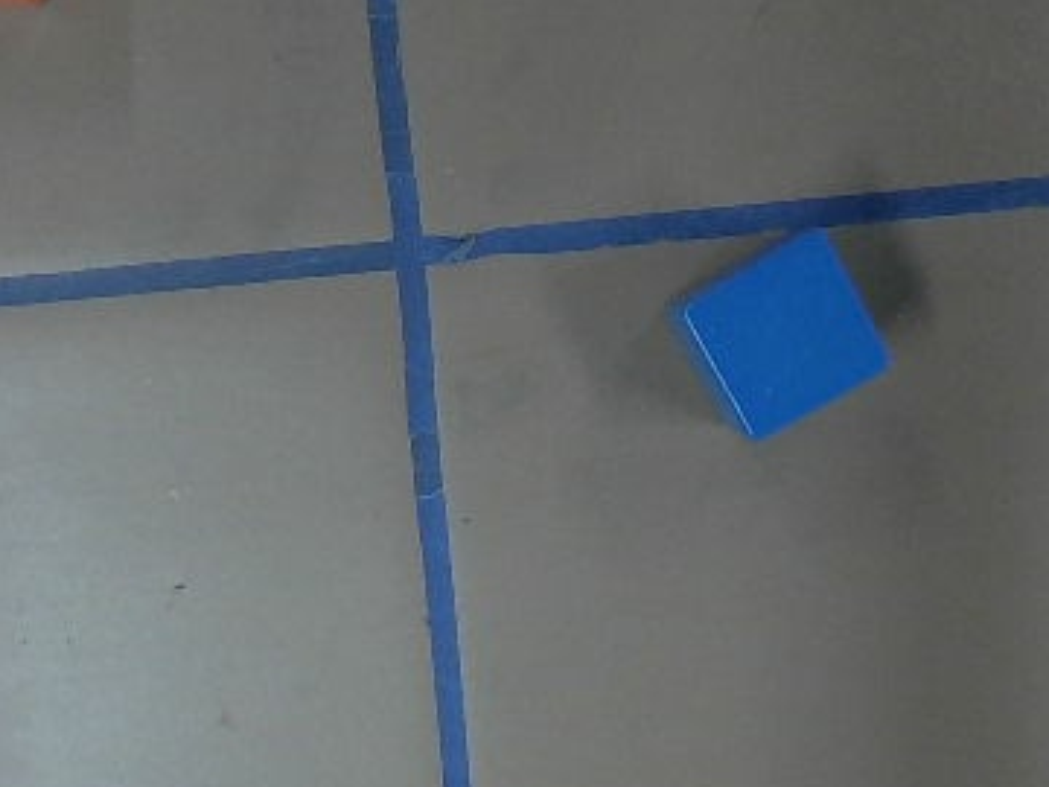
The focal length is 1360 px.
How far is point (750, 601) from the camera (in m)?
0.49
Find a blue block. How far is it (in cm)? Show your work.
Location: (782, 333)
Opposite edges: (709, 378), (856, 294)
Size in pixels = √((856 − 709)² + (378 − 294)²) = 169 px
Real size ≈ 5.1 cm
Depth = focal length × real size / size in pixels = 1360 × 5.1 / 169 = 41.0 cm
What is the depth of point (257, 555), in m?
0.49
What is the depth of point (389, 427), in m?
0.48
